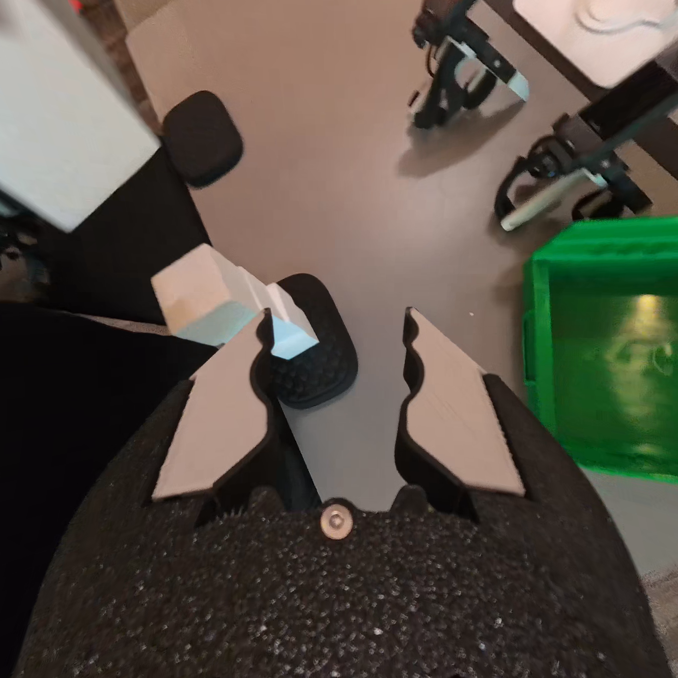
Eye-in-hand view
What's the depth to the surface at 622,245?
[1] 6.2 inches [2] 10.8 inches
[2]
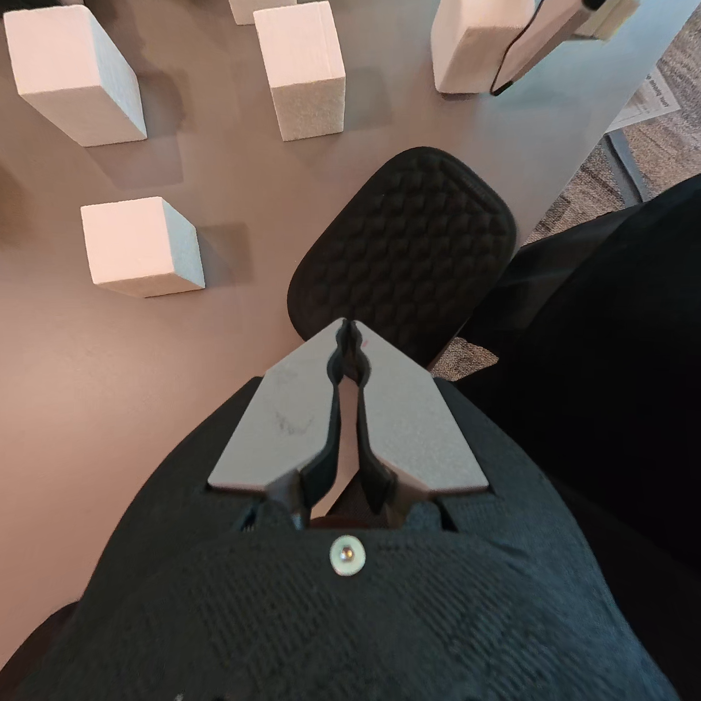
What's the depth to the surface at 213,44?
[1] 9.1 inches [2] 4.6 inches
[1]
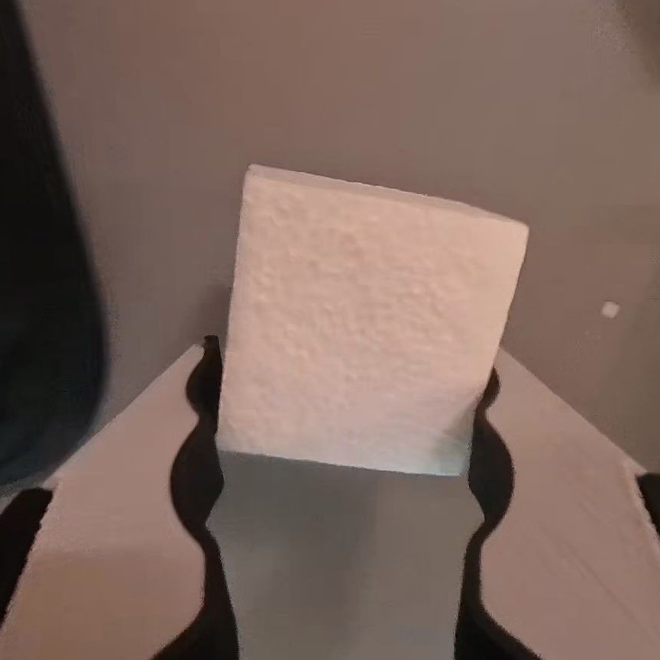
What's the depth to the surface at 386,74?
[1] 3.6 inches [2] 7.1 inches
[2]
